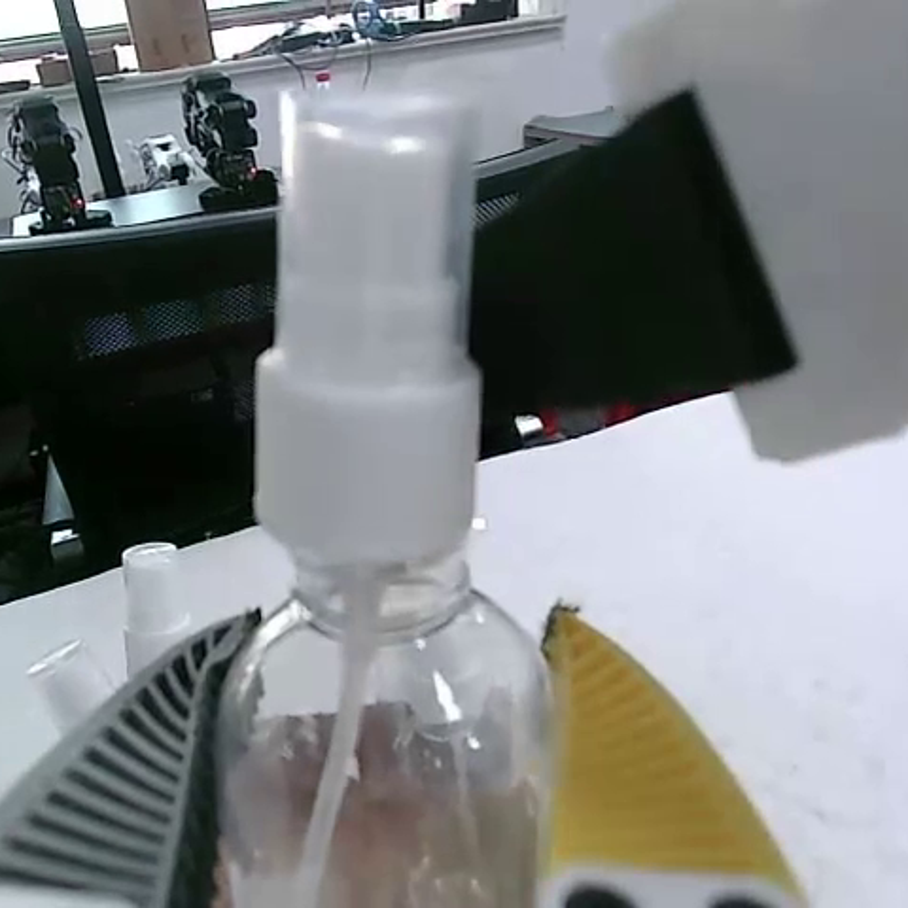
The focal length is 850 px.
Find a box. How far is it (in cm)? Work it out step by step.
Position in the image: (174, 46)
Edge pixels: (132, 37), (209, 26)
Size in the image = sqrt((209 - 132)^2 + (37 - 26)^2) = 78 px
Real size ≈ 15.8 cm
Depth = focal length * real size / size in the image = 850 * 15.8 / 78 = 172.2 cm
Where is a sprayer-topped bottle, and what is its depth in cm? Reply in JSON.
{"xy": [384, 742], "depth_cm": 12.0}
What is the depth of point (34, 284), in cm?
59.9
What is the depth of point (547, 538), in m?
0.45
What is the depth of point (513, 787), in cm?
12.1
